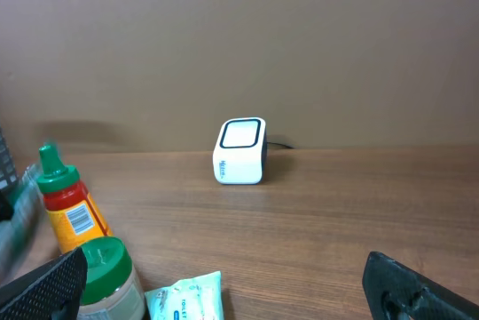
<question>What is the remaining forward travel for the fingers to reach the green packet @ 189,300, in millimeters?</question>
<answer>120</answer>
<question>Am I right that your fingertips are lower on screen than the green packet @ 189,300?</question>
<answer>no</answer>
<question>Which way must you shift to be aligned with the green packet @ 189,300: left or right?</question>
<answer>left</answer>
